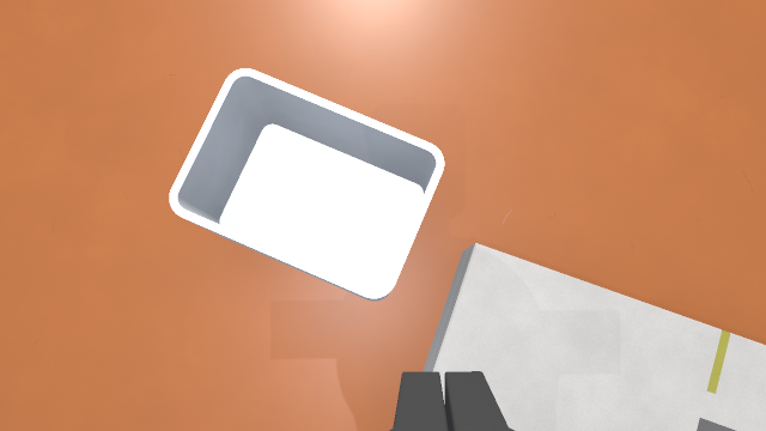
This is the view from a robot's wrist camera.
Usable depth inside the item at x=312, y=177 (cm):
7
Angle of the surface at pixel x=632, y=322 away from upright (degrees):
90
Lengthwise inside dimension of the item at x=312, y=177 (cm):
10
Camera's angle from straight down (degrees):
9
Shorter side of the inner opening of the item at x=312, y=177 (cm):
7
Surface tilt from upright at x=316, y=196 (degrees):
90
